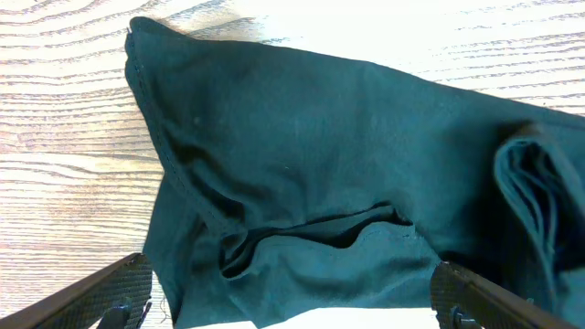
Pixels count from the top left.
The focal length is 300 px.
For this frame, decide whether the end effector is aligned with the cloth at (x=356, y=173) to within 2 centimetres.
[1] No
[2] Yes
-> [1] No
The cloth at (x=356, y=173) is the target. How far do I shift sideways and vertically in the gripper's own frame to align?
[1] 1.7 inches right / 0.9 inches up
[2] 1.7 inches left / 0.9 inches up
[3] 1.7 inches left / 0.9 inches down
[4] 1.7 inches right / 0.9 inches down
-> [4] 1.7 inches right / 0.9 inches down
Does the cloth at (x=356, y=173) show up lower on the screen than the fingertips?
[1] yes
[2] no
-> [2] no
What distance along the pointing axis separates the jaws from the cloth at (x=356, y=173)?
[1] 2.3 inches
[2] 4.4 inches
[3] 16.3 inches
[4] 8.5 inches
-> [2] 4.4 inches
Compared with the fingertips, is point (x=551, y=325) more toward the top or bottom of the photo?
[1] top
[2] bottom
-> [2] bottom
